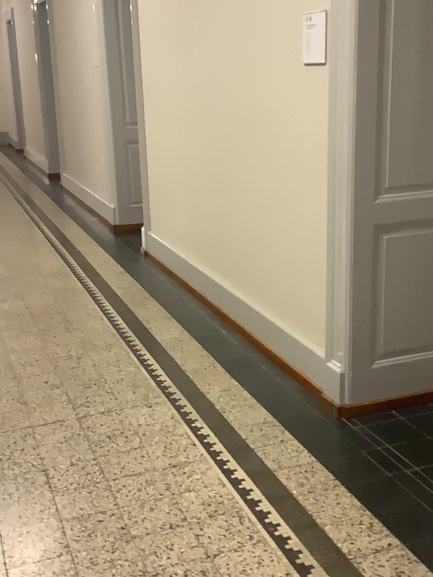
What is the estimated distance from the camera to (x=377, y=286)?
3361 mm

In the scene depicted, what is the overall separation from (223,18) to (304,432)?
240 cm

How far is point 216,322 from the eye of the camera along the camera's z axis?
478 centimetres

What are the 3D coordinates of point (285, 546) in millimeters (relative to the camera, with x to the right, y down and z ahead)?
(226, 836, 2531)

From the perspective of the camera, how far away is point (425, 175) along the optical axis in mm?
3317

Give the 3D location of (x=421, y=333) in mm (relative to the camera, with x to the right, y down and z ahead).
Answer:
(940, 208, 3525)

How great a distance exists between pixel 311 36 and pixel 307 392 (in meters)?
1.63

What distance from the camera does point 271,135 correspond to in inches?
154

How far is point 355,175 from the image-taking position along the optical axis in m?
3.17

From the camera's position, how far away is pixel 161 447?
3.24m

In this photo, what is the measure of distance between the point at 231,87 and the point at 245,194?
0.61m

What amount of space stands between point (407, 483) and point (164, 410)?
1.19 m

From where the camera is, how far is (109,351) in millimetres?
4280

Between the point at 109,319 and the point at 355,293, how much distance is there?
6.41 feet

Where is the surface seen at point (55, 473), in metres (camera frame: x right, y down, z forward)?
(-0.62, 0.71, 3.04)

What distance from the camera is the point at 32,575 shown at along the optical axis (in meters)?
2.44

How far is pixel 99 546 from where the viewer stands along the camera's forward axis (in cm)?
257
